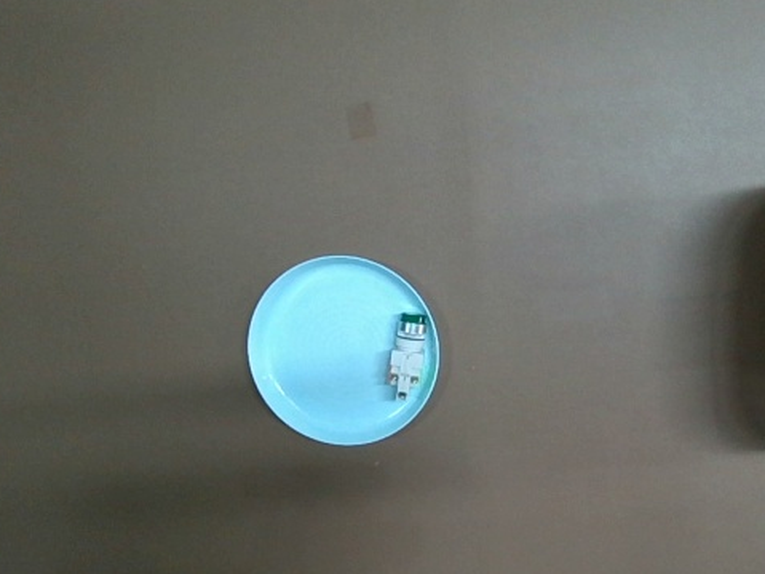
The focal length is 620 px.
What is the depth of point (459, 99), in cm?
55.8
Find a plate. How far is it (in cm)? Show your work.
Location: (325, 320)
Edges: (248, 350), (438, 350)
Span in the image = 438 − 248 = 190 px
Physical span ≈ 18.5 cm
Distance from the camera = focal length × physical span ÷ span in the image = 620 × 18.5 ÷ 190 = 60.4 cm
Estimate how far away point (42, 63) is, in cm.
55.9
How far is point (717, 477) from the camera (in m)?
0.632
